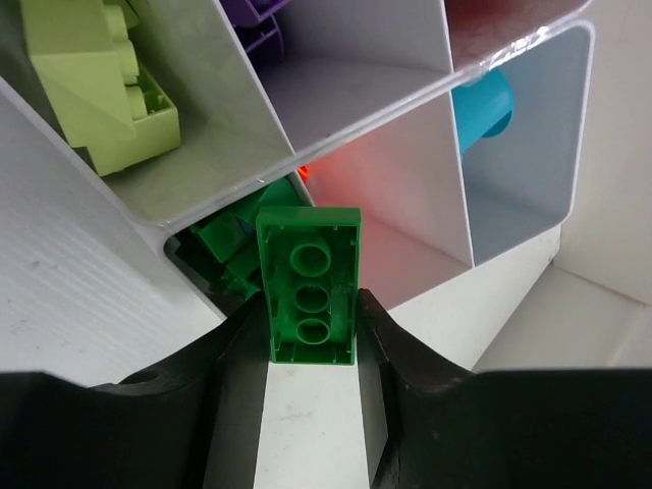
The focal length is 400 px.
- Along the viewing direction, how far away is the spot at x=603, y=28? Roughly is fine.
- 39 cm
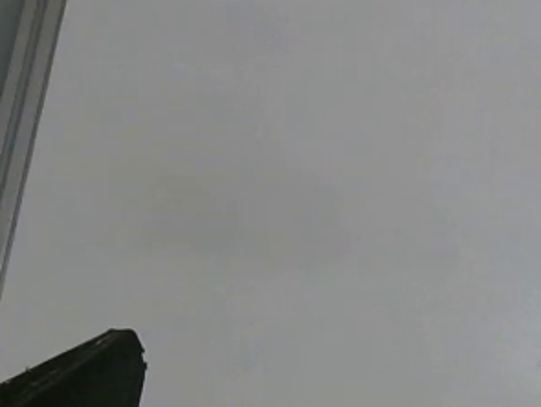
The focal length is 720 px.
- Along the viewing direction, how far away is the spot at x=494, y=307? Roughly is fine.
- 41 cm
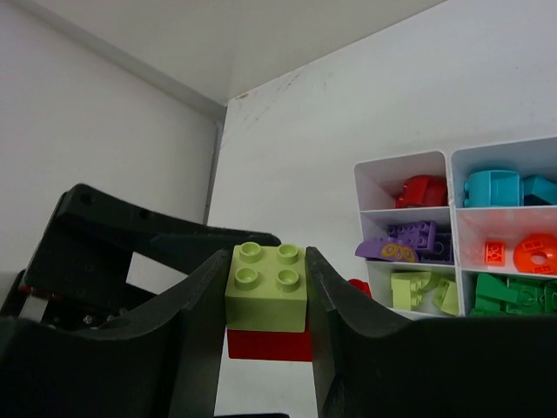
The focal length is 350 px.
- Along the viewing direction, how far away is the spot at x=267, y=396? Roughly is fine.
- 53 cm
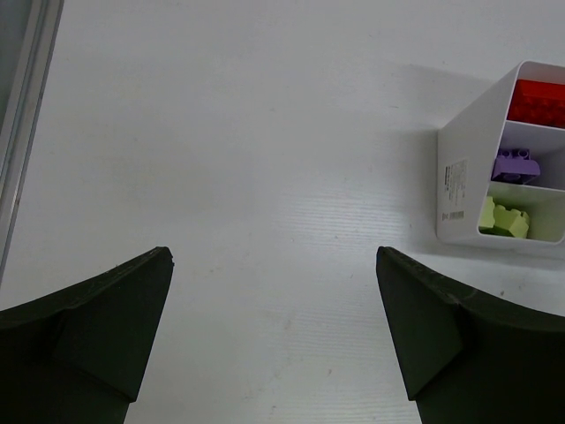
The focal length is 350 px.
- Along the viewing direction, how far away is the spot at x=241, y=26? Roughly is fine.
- 41 cm
